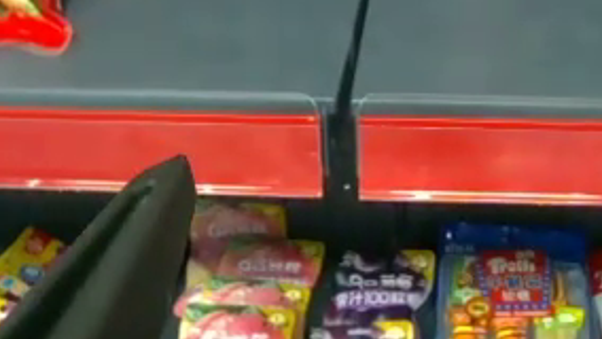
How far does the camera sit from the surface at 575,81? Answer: Roughly 31.0 cm
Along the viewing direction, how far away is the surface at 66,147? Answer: Roughly 35.9 cm
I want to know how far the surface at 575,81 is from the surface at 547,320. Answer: Roughly 38.0 cm
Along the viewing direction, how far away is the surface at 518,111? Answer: Roughly 30.0 cm
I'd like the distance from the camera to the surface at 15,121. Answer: Roughly 36.3 cm
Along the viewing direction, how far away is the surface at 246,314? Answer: Roughly 67.1 cm
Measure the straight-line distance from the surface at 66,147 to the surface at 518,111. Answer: Roughly 21.6 cm
